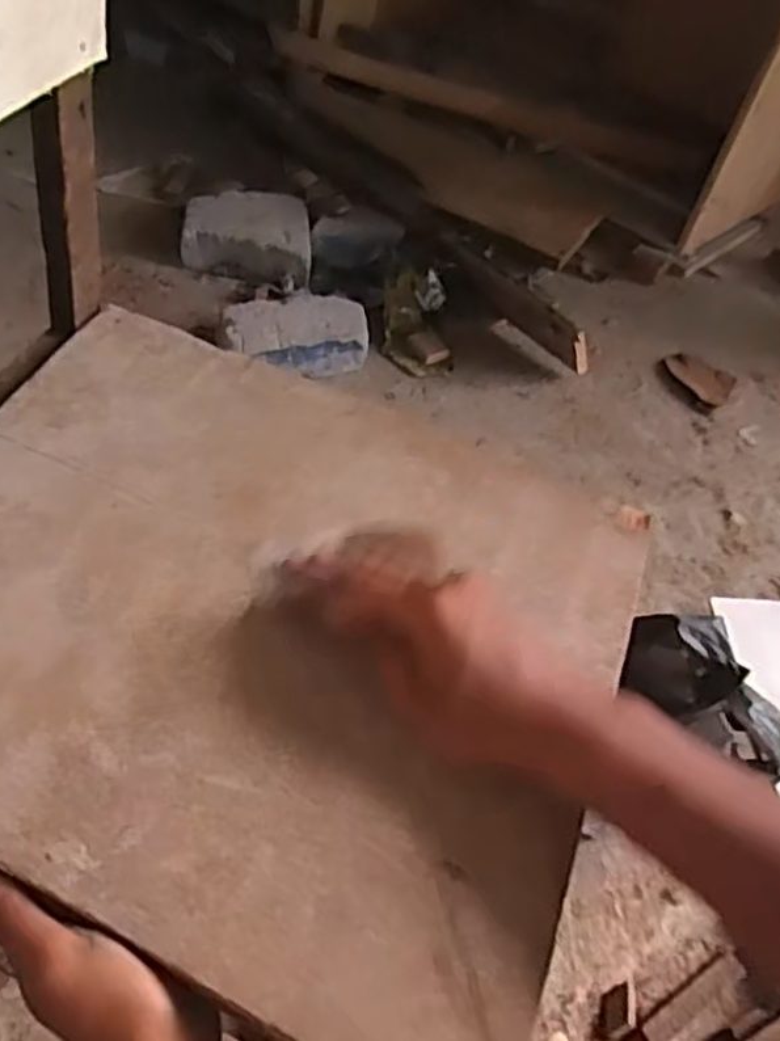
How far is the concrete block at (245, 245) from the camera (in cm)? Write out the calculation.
Edges: (180, 238), (310, 238)
True size ≈ 20.8 cm
Size in pixels = 310 − 180 = 130 px
Focal length ≈ 870 px
Depth = focal length × true size ÷ size in pixels = 870 × 20.8 ÷ 130 = 139.2 cm
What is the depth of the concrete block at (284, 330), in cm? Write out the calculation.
Edges: (219, 327), (369, 342)
True size ≈ 21.2 cm
Size in pixels = √((369 − 219)² + (342 − 327)²) = 151 px
Depth = focal length × true size ÷ size in pixels = 870 × 21.2 ÷ 151 = 122.1 cm
